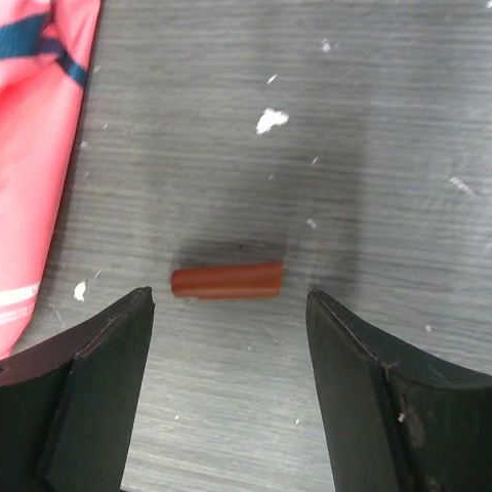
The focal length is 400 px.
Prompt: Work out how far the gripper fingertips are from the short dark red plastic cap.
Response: About 0.7 centimeters.

